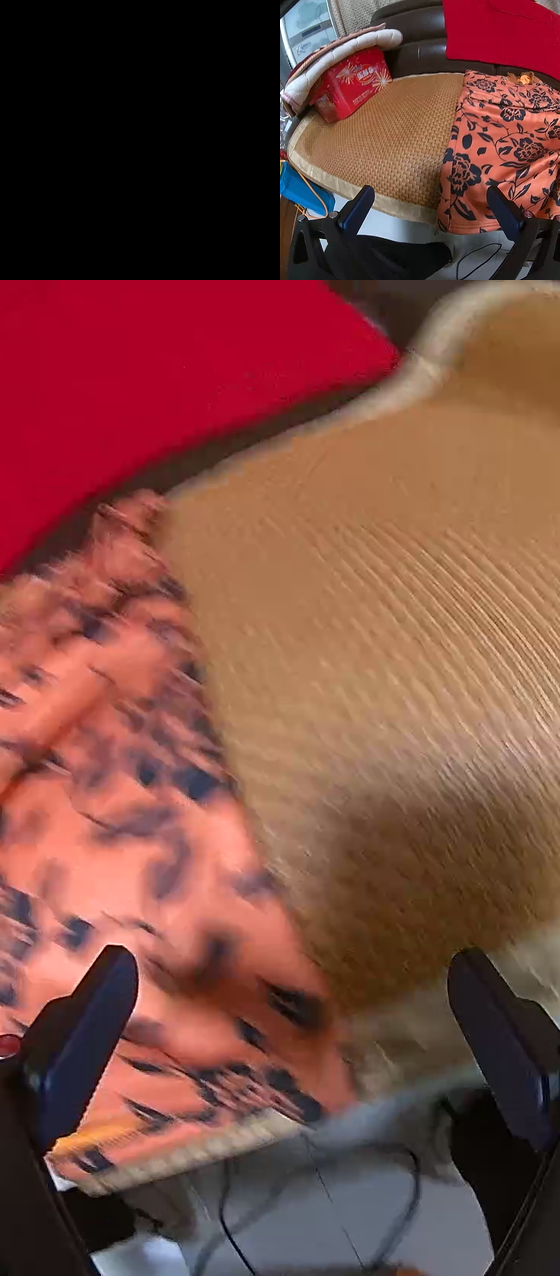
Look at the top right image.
farther one between the woven mat located at [387, 138] and the orange flowered garment located at [522, 146] = woven mat
farther one between the red box located at [352, 86] and the surface at [521, 121] = red box located at [352, 86]
farther one between the brown backrest located at [421, 54] and the folded quilt located at [344, 52] = brown backrest
farther one between the surface at [466, 172] and the surface at [391, 192] = surface at [391, 192]
farther one between the surface at [333, 181] and the surface at [466, 169] = surface at [333, 181]
farther one between the surface at [512, 81] and the surface at [469, 106] = surface at [512, 81]
point-to-point distance the orange flowered garment located at [522, 146]–the red box located at [352, 86] (meters) = 0.488
